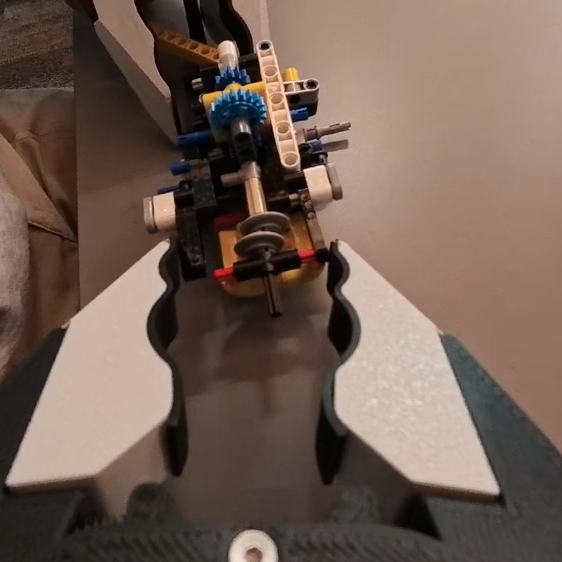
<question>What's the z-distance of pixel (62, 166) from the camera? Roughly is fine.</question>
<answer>It's about 26cm away.</answer>
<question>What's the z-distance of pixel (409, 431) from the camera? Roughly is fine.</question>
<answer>It's about 7cm away.</answer>
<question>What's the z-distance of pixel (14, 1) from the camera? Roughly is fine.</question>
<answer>It's about 151cm away.</answer>
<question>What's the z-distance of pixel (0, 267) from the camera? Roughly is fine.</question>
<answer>It's about 17cm away.</answer>
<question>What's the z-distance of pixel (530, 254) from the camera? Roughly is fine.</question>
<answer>It's about 18cm away.</answer>
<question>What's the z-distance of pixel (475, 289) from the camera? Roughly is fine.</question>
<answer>It's about 17cm away.</answer>
